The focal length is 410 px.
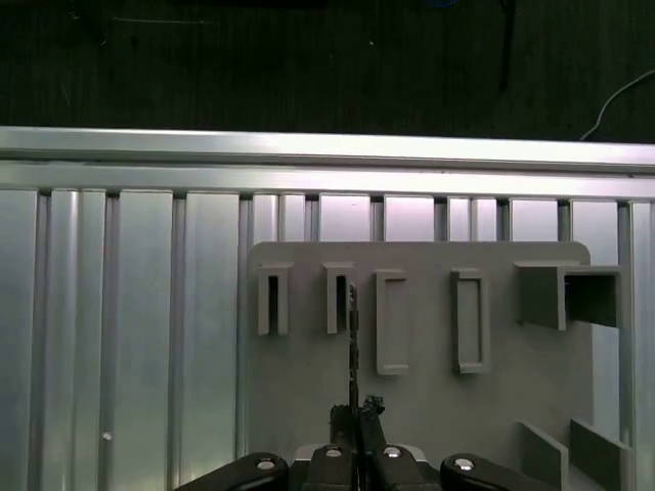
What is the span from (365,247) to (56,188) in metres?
0.185

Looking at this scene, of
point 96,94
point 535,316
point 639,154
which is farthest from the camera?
point 96,94

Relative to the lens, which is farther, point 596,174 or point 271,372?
point 596,174

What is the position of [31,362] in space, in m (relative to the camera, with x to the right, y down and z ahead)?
(-0.171, 0.065, 0.232)

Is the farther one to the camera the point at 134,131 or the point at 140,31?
the point at 140,31

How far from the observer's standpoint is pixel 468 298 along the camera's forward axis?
0.232 meters

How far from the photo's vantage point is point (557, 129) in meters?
1.094

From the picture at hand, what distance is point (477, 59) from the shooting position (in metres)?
1.081

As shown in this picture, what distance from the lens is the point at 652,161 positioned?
0.839 feet

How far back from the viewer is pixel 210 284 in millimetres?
239

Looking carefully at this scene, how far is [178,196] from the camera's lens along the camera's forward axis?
24.2cm

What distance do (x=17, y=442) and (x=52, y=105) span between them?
1.064 m

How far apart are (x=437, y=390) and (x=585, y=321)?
0.094m

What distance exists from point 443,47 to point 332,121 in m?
0.365

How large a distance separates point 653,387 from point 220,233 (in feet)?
0.939

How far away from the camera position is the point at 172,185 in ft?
0.787

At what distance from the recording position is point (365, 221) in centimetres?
24.5

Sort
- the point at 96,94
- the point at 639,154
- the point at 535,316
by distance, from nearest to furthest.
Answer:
the point at 535,316 < the point at 639,154 < the point at 96,94

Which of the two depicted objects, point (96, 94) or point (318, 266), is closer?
point (318, 266)

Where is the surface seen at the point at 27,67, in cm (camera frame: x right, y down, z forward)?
(-76.1, -46.9, 102.2)

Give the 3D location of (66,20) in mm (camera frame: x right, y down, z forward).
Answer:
(-662, -586, 1021)

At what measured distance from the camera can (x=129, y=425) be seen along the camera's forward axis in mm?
235

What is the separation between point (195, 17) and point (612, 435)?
46.40 inches
